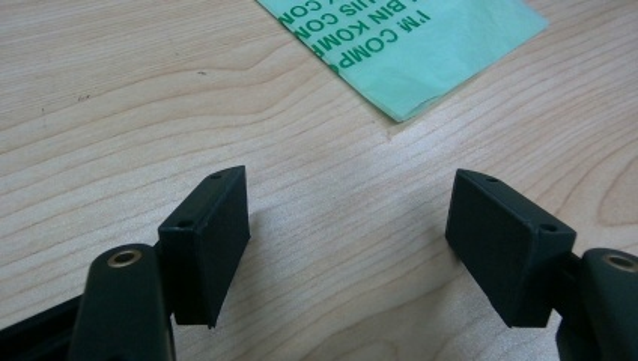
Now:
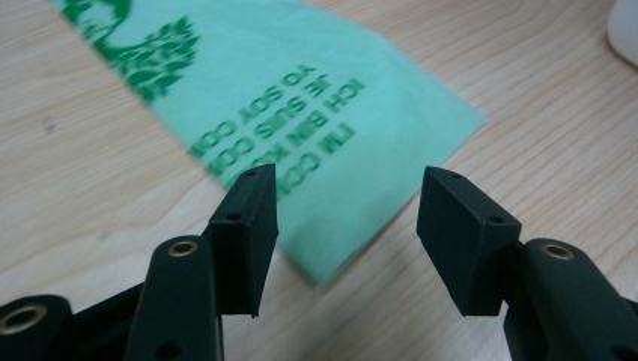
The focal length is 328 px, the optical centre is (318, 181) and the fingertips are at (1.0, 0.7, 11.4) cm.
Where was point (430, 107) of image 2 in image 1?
[498, 9]
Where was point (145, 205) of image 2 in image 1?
[239, 55]
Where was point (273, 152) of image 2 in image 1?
[356, 26]
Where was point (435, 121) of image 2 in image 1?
[502, 20]
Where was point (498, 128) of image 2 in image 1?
[559, 34]
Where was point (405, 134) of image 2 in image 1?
[475, 24]
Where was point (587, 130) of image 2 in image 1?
out of view
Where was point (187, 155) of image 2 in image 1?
[277, 23]
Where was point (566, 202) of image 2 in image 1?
[619, 93]
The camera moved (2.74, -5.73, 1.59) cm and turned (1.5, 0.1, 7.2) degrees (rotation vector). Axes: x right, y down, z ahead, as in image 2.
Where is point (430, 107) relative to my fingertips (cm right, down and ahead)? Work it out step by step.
In image 1: (498, 9)
Lens distortion: small
With the camera's turn undone = (498, 9) rotated by (-1.5, -0.1, -7.2) degrees = (473, -1)
Shift in y = -1 - 107 = -108 px
Pixels from centre = -1 - 181 = -182 px
Depth = (focal length * move down - pixels from centre * move ahead) / shift = (328 * (-5.73) - (-182) * 1.59) / (-108) = (-1879.44 - (-289.38)) / (-108) = -1590.06 / (-108) = 14.7 cm
Right of the camera = (x - centre x) * depth / focal length = (430 - 318) * 14.7 / 328 = 5.0 cm
Down from the camera = (y - centre y) * depth / focal length = (107 - 181) * 14.7 / 328 = -3.3 cm
From the fingertips = (right, down, depth) - fingertips = (5.0, -3.3, 14.7) - (1.0, 0.7, 11.4) = (4.0, -4.0, 3.3) cm
Would closing now pinch that exact spot? no
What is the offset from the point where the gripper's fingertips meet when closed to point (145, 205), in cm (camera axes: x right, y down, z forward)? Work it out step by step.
In image 1: (239, 55)
Lens distortion: small
With the camera's turn undone = (239, 55) rotated by (-1.5, -0.1, -7.2) degrees = (225, 75)
Shift in y = 75 - 205 = -130 px
Pixels from centre = 75 - 181 = -106 px
Depth = (focal length * move down - pixels from centre * move ahead) / shift = (328 * (-5.73) - (-106) * 1.59) / (-130) = (-1879.44 - (-168.54)) / (-130) = -1710.9 / (-130) = 13.2 cm
Right of the camera = (x - centre x) * depth / focal length = (145 - 318) * 13.2 / 328 = -7.0 cm
Down from the camera = (y - centre y) * depth / focal length = (205 - 181) * 13.2 / 328 = 1.0 cm
From the fingertips = (right, down, depth) - fingertips = (-7.0, 1.0, 13.2) - (1.0, 0.7, 11.4) = (-8.0, 0.3, 1.8) cm
Would closing now pinch that exact spot? no
